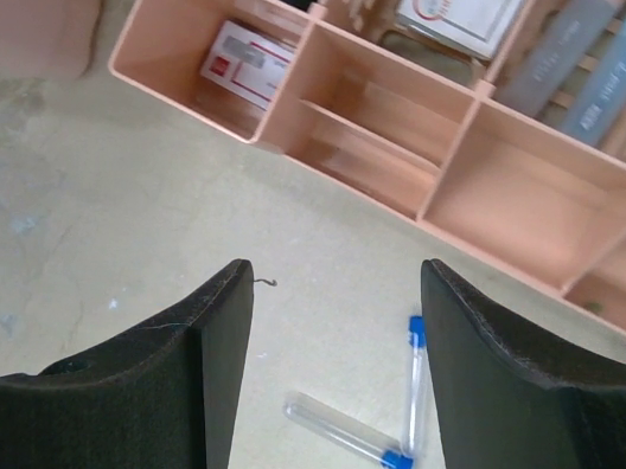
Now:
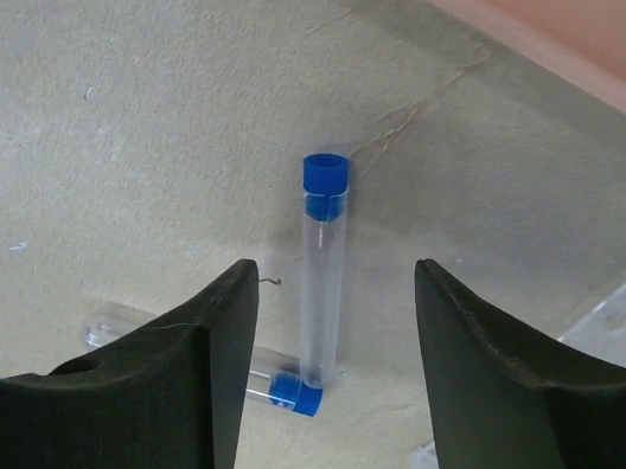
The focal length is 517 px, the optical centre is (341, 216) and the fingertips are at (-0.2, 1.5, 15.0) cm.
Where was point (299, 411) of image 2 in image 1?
out of view
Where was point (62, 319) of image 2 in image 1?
[272, 400]
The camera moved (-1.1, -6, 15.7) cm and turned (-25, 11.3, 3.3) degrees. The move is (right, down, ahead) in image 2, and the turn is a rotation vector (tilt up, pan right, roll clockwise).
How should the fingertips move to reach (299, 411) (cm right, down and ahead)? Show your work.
Same point in image 1: out of view, so can't triangulate
Depth ≈ 18.0 cm
Right of the camera = (x − centre x) × depth ÷ focal length = (299 − 341) × 18.0 ÷ 517 = -1.5 cm
Down from the camera = (y − centre y) × depth ÷ focal length = (411 − 216) × 18.0 ÷ 517 = 6.8 cm
Offset = (right, down, depth) − fingertips = (-1.5, 6.8, 18.0) − (-0.2, 1.5, 15.0) = (-1.3, 5.3, 3.0) cm
Between the fingers? no
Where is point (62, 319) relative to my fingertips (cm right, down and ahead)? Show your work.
Same point in image 1: (272, 400)
Lens distortion: small
Without the rotation = (272, 400) rotated by (25, -11.3, -3.3) degrees = (174, 176)
Parallax in y = 176 − 319 = -143 px
Pixels from centre = 176 − 216 = -40 px
Depth = (focal length × move down − pixels from centre × move ahead) ÷ parallax = (517 × (-6) − (-40) × 15.7) ÷ (-143) = (-3102 − (-628)) ÷ (-143) = -2474 ÷ (-143) = 17.3 cm
Right of the camera ≈ -9.5 cm
Down from the camera ≈ 3.5 cm
Offset = (right, down, depth) − fingertips = (-9.5, 3.5, 17.3) − (-0.2, 1.5, 15.0) = (-9.3, 2.0, 2.3) cm
Between the fingers? no
